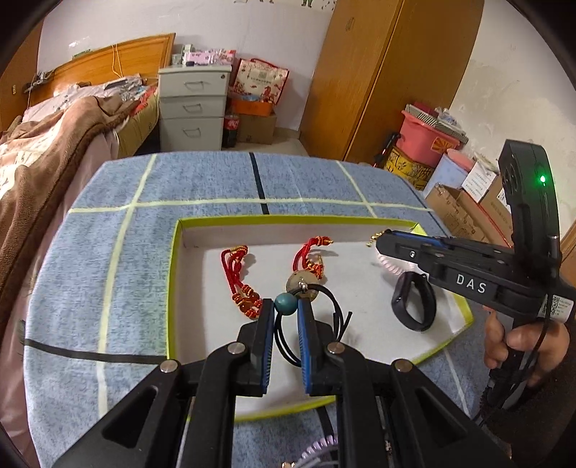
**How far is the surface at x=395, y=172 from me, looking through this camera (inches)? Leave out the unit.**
38

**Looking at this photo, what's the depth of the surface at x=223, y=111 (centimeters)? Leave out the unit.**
103

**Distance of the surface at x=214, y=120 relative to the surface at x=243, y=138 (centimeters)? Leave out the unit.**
37

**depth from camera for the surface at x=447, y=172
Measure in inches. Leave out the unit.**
30

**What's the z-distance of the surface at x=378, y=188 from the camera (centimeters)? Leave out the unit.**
35

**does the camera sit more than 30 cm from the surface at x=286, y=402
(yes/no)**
no

